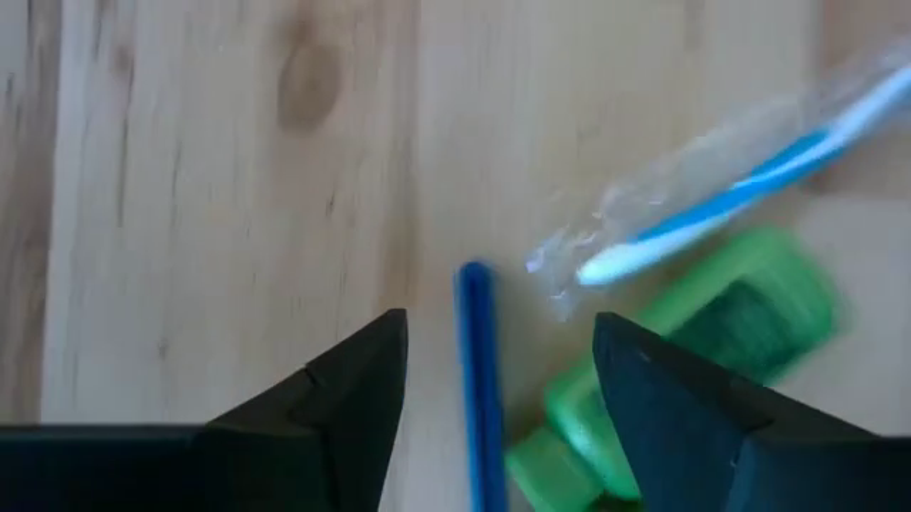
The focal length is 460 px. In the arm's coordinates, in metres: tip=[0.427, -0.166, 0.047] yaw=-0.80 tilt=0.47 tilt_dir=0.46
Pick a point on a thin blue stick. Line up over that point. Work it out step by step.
Thin blue stick: pixel (478, 373)
Going straight down, the gripper lands at: (484, 335)
Error right in the picture ≈ -0.002 m
Error up in the picture ≈ -0.011 m
Picture right, in the arm's axes = (cos(yaw), sin(yaw)) = (cos(-0.80), sin(-0.80)) = (0.697, -0.717)
Picture up, in the arm's axes = (-sin(yaw), cos(yaw)) = (0.717, 0.697)
Move = error right · picture right + error up · picture up = -0.002 · (0.697, -0.717) + (-0.011) · (0.717, 0.697) = (-0.009, -0.006) m
New position = tip + move = (0.427, -0.166) + (-0.009, -0.006) = (0.418, -0.172) m
Length of the move = √((-0.009)² + (-0.006)²) = 0.011 m
Already lined up (within 0.02 m)? 0.011 < 0.02, so yes
